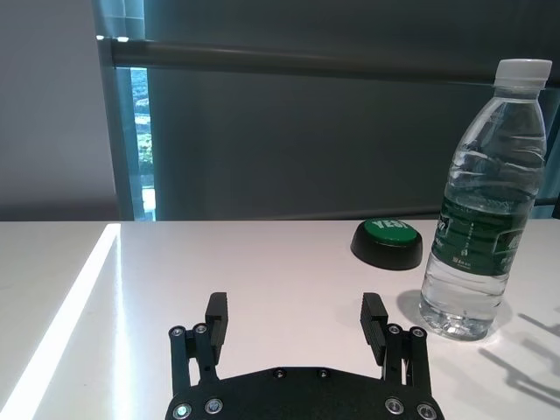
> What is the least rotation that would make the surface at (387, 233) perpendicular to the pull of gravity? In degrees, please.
10 deg
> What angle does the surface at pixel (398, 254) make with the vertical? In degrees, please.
13 deg
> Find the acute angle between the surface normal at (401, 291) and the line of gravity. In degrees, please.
0 deg
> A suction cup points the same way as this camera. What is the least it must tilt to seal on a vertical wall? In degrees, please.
22 deg
